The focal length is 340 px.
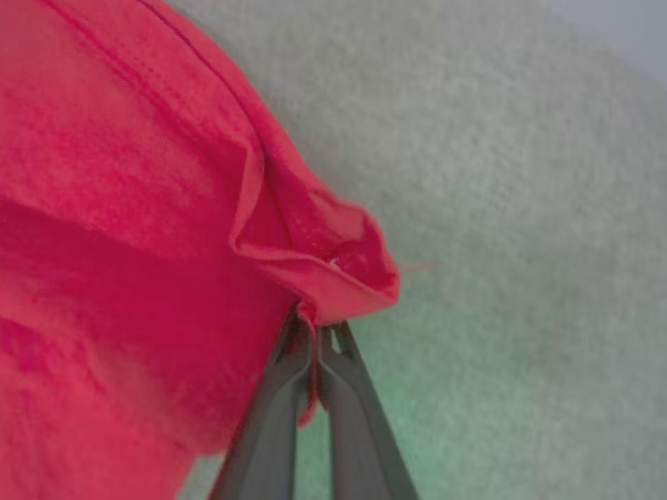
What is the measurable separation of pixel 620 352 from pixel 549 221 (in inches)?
2.32

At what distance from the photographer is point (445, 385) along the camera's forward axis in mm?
121

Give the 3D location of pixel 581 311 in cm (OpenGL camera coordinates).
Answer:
(9.2, -2.3, -13.3)

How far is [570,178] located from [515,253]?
3.8cm

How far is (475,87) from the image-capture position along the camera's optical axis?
0.424 feet

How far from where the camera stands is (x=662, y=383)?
0.467 feet

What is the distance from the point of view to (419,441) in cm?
11.9

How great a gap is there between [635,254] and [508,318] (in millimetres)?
62

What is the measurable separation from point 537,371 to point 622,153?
3.67 inches

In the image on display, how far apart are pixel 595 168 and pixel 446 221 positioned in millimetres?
68

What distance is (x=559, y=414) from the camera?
0.131 m

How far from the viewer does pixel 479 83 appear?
13.0cm

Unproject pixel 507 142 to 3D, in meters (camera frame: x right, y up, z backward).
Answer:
(0.064, 0.039, -0.130)

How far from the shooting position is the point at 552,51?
0.458 feet

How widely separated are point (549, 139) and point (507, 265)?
0.169ft

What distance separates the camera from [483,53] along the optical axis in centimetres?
13.2

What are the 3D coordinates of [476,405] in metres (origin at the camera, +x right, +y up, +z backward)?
(0.050, -0.054, -0.123)

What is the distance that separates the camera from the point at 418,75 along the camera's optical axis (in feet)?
0.408
